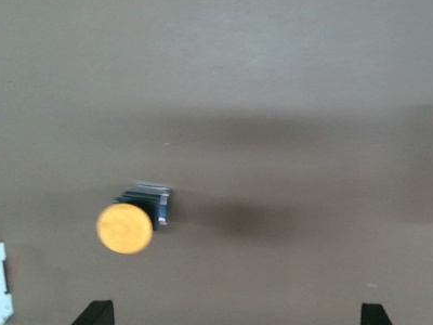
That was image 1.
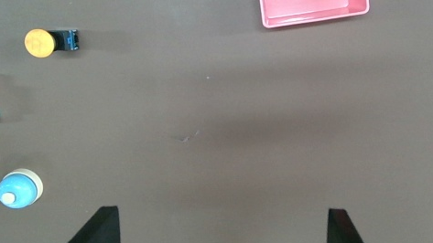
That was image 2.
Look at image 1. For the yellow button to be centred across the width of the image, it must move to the right.
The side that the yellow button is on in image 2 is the left.
